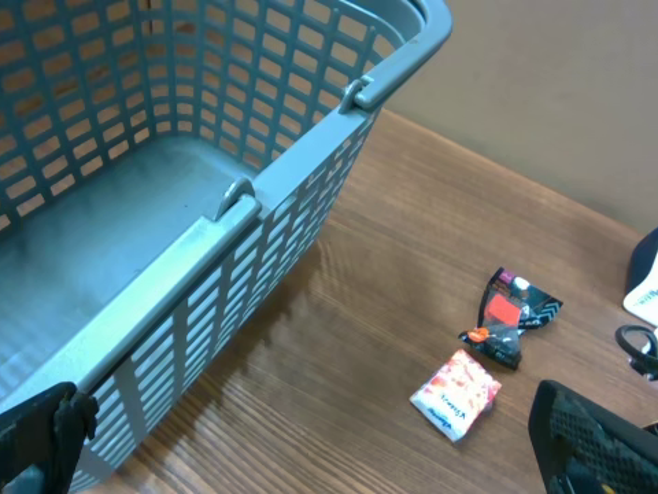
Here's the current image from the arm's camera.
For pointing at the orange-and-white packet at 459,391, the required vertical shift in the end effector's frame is down.
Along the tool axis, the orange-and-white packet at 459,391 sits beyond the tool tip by 23.9 cm.
